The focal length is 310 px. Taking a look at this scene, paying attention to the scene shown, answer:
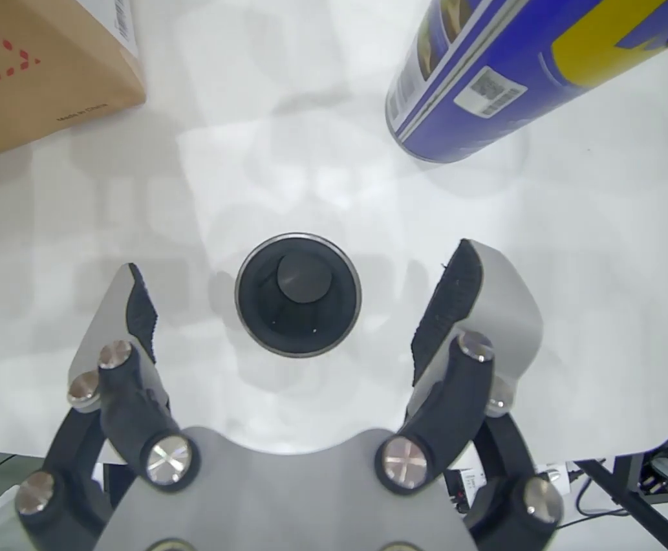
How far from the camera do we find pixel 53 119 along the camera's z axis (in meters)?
0.157

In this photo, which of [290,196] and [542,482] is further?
[290,196]

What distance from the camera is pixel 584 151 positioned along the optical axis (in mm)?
186

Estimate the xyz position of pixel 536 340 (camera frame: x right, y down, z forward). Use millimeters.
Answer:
(53, 17, 86)

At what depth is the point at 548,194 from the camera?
18.9cm

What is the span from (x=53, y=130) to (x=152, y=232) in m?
0.098

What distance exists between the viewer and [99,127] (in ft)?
0.570

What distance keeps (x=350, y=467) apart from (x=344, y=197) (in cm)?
15.2

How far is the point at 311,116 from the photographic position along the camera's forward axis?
7.07 inches

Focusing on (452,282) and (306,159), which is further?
(306,159)

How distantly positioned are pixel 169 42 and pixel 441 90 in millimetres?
176

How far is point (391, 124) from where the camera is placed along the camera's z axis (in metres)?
0.177

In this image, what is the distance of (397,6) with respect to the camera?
17.2 centimetres

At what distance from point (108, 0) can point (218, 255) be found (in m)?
0.158

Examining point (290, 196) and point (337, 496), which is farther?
point (290, 196)

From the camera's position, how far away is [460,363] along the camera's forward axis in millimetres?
79

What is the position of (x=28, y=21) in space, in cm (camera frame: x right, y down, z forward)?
(-12.1, -10.1, 9.1)

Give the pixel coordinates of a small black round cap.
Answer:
[297,305]
